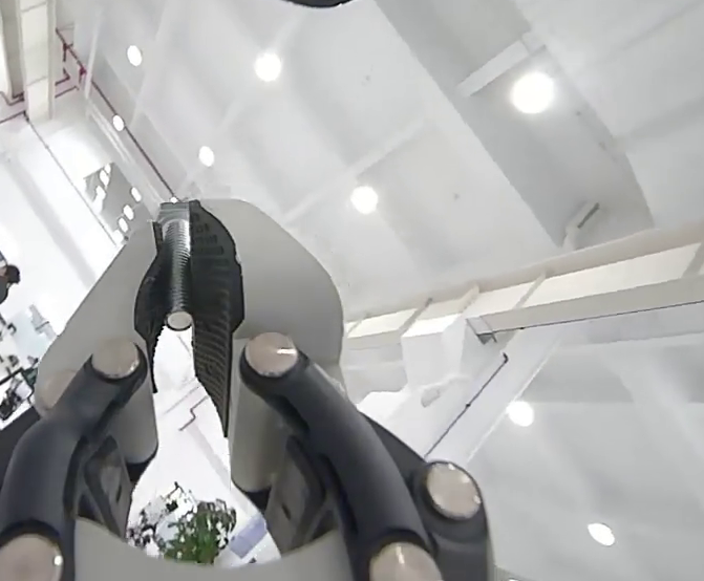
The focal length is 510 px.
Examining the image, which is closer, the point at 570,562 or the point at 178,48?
the point at 178,48

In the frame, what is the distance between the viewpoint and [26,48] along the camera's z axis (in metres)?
5.19

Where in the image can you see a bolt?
[174,266]

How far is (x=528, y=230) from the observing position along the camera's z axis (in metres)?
3.75

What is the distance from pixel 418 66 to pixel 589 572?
4.89 m

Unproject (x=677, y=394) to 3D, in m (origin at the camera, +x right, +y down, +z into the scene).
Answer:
(1.984, 0.649, 3.685)

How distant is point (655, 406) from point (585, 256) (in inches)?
48.86

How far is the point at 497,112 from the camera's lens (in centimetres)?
333.0

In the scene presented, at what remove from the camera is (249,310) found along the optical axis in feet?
0.32

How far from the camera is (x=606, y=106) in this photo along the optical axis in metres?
2.87

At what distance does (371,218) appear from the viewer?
15.176ft

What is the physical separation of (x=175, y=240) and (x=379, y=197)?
14.351 ft

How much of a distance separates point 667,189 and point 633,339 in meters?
1.06

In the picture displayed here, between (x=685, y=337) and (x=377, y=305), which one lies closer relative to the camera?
(x=685, y=337)

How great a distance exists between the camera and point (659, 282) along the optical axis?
2868 millimetres

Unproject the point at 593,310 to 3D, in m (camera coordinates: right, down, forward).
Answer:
(1.325, 0.117, 3.253)

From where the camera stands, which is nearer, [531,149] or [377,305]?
[531,149]

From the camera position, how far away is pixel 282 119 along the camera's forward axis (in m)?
4.58
